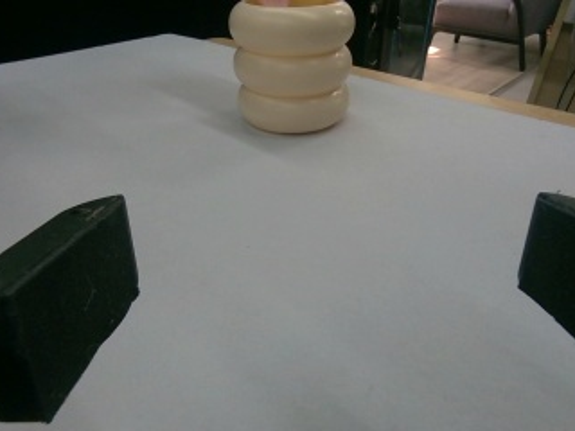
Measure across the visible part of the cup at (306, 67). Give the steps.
Actual span ≈ 9.7 cm
Edge pixels: (234, 67), (351, 67)
Apparent span = 351 − 234 = 117 px
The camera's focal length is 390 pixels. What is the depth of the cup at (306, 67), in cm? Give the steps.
Distance from the camera = focal length × actual span / apparent span = 390 × 9.7 / 117 = 32.3 cm
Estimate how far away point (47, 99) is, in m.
0.416
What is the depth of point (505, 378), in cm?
15.3
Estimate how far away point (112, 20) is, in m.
0.854
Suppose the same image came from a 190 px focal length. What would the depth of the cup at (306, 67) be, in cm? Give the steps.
Distance from the camera = focal length × actual span / apparent span = 190 × 9.7 / 117 = 15.8 cm
